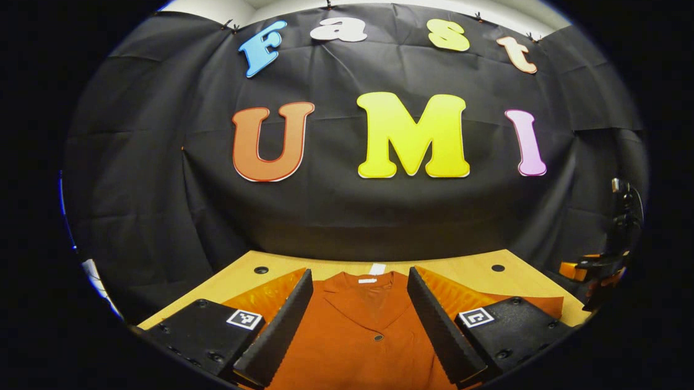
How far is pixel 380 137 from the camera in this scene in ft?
1.904

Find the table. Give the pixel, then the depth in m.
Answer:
[464, 268], 0.558 m

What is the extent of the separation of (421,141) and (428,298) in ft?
1.859

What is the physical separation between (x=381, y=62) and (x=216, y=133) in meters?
0.715

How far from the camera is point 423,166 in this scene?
1.900ft

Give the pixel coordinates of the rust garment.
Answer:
[358,339]

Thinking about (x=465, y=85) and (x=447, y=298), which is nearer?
(x=447, y=298)

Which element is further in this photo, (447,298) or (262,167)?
(262,167)

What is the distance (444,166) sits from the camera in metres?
0.568

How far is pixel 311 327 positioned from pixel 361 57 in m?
0.947

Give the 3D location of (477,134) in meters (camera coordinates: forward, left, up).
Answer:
(0.538, -0.442, 0.232)

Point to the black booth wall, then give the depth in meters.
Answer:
(364,209), 0.629 meters

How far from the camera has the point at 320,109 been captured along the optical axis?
0.610 metres

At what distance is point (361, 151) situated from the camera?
1.972ft

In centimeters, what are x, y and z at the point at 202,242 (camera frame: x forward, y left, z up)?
(71.4, 67.3, -25.3)

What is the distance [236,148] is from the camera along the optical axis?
65.4 cm

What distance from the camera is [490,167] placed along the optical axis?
1.794ft

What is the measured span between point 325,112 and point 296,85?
18.7 cm

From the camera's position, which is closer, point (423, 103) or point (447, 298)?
point (447, 298)

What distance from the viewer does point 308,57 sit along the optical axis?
59.3cm
